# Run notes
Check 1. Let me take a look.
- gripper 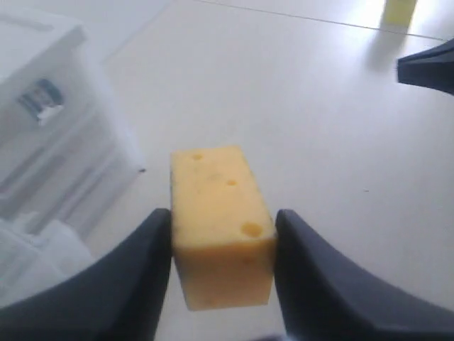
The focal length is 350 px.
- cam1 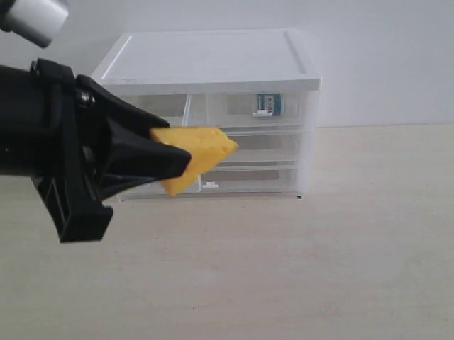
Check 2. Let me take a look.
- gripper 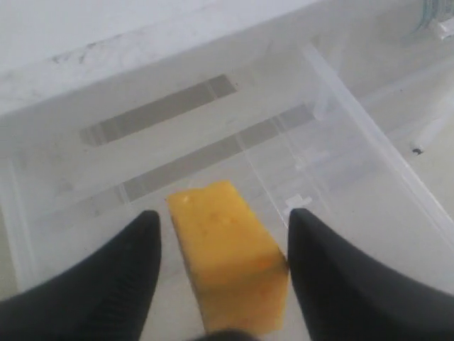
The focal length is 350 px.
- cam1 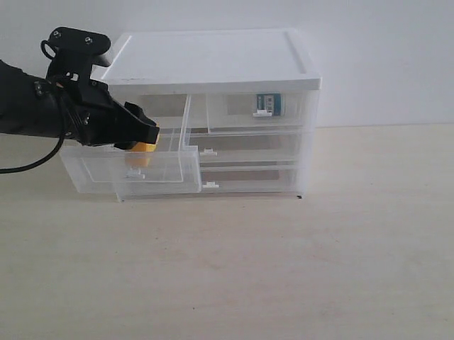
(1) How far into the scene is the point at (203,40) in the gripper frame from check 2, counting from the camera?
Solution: about 130 mm
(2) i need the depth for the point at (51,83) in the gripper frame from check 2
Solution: about 117 mm
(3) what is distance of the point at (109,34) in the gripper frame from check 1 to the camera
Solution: about 745 mm
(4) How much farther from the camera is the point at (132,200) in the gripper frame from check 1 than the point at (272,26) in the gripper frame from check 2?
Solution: 363 mm
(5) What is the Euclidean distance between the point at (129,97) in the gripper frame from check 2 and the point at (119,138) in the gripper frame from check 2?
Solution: about 51 mm
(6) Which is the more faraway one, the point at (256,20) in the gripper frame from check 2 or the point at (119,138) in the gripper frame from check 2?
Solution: the point at (119,138) in the gripper frame from check 2
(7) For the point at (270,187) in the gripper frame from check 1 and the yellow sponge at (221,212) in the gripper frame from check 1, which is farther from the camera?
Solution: the point at (270,187) in the gripper frame from check 1
